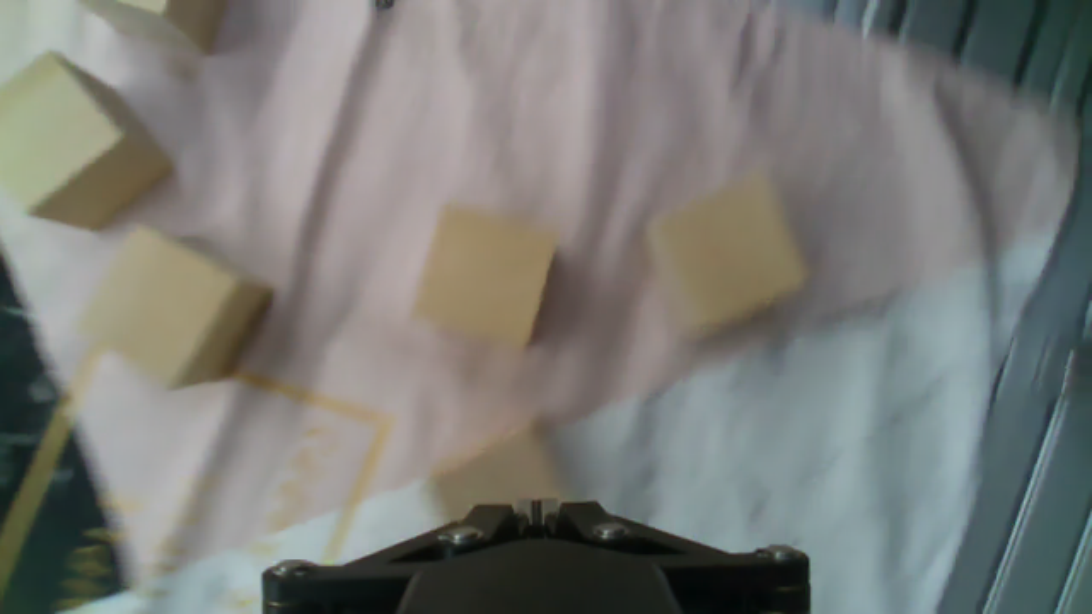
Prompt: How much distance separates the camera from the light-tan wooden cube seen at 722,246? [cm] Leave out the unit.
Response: 38.2

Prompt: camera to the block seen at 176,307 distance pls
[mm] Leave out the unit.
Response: 367

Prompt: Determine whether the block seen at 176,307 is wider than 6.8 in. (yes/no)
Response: No.

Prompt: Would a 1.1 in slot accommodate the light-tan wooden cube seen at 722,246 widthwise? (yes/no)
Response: No.

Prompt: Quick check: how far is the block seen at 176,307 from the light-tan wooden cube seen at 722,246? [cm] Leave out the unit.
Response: 26.5

